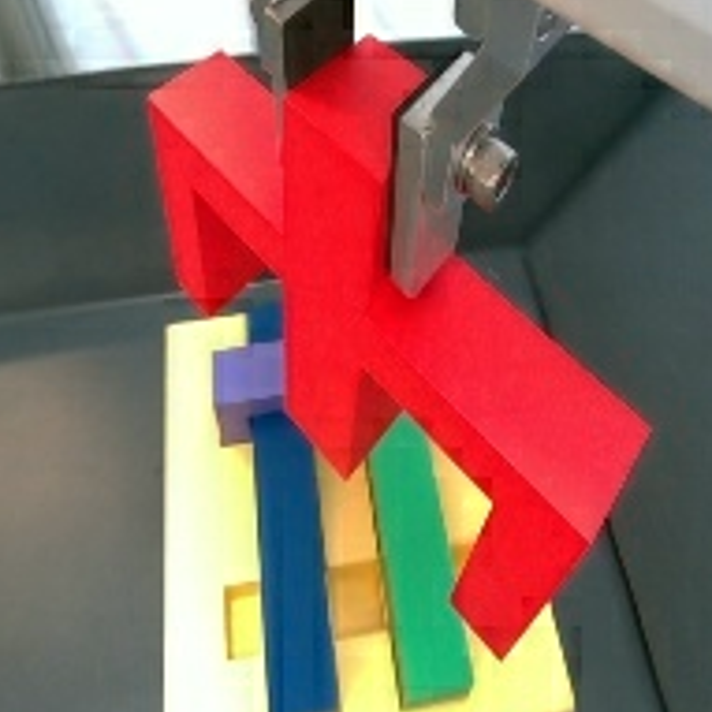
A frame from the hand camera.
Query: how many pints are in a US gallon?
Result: There are 8 US pints in a US gallon.
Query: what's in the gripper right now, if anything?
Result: A red three-pronged block
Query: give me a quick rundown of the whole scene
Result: A metal gripper holds a red three-pronged block above a pale yellow board. Blue, green and purple blocks sit on the board, which also has a recess in it. The surroundings are dark grey surfaces, with a bright area at the top of the view.
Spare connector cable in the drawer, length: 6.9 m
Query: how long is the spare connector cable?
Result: 6.9 m
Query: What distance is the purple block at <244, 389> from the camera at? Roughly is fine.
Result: 36 centimeters
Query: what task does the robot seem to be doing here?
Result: Assembling interlocking blocks on a board
